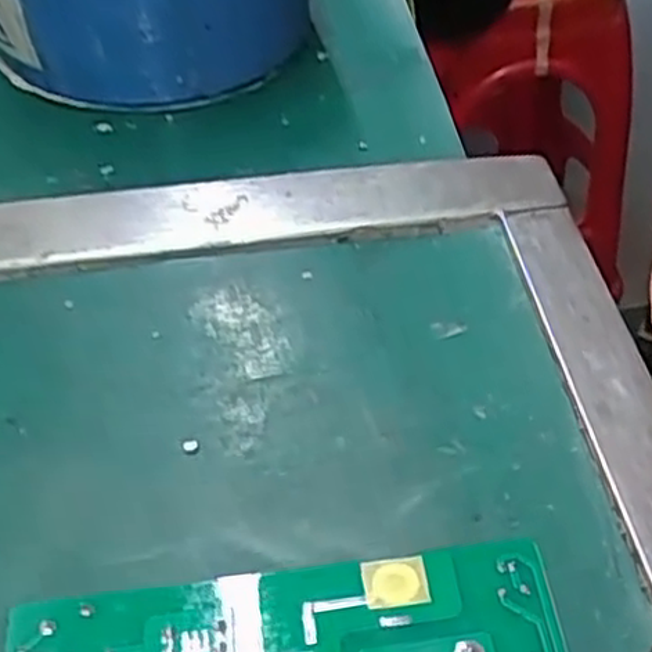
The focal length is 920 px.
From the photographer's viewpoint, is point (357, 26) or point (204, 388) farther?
point (357, 26)

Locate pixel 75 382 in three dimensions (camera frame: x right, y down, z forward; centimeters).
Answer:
(-6.9, 1.7, 27.3)

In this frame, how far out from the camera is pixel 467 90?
3.711 feet

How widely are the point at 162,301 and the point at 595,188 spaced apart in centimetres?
113.6

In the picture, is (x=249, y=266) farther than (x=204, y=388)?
Yes

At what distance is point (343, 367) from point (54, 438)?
0.081m

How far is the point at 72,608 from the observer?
0.646 feet

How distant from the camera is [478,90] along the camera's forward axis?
1.166 meters

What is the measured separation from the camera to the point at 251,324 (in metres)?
0.290

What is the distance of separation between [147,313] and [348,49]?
0.160 m

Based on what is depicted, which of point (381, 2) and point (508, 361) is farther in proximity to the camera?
point (381, 2)

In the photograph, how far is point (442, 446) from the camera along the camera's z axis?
25.0 cm

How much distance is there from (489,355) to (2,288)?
150 millimetres

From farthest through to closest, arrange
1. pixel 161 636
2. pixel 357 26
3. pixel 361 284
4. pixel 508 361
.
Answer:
pixel 357 26
pixel 361 284
pixel 508 361
pixel 161 636

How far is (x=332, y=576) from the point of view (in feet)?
0.646

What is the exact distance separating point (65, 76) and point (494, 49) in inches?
32.57

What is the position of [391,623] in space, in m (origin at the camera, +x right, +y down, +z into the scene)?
(0.013, 0.063, 0.188)

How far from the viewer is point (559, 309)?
0.281 metres

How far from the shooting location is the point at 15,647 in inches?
7.53

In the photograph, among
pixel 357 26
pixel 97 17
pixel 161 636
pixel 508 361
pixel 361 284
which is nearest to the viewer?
pixel 161 636

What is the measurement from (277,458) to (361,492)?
0.025m

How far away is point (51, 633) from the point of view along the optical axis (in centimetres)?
19.3

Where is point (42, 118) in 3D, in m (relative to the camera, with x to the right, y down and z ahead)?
(-0.100, -0.073, 0.373)
